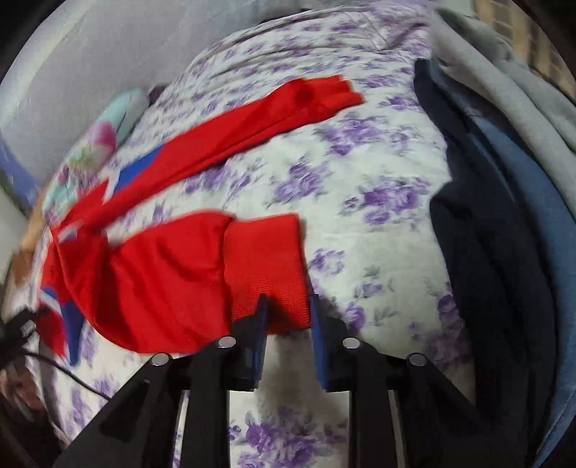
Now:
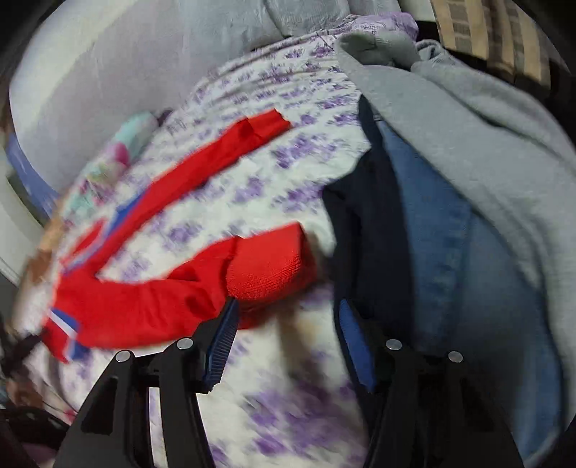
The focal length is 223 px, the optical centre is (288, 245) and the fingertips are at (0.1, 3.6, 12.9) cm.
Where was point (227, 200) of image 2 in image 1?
[261, 192]
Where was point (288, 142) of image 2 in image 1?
[337, 121]
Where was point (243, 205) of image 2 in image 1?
[292, 203]
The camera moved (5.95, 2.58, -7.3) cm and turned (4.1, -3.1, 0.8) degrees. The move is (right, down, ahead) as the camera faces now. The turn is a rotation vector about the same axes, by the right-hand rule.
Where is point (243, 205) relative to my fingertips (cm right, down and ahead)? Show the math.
Same point in image 1: (292, 203)
Lens distortion: small
Corrected for the turn = (292, 203) rotated by (-4.1, 3.1, -0.8) degrees = (304, 219)
Disparity in x = 304 − 243 = 61 px
Pixels from centre = 304 − 288 = 16 px
Depth = (focal length × move right − pixels from centre × move ahead) / disparity = (223 × 5.95 − 16 × (-7.3)) / 61 = (1326.85 − (-116.8)) / 61 = 1443.65 / 61 = 23.7 cm
Right of the camera ≈ -5.0 cm
Down from the camera ≈ -4.5 cm
From the fingertips = (right, down, depth) − fingertips = (-5.0, -4.5, 23.7) − (0.1, 3.6, 12.9) = (-5.1, -8.1, 10.8) cm
Is that point where the fingertips would close? no
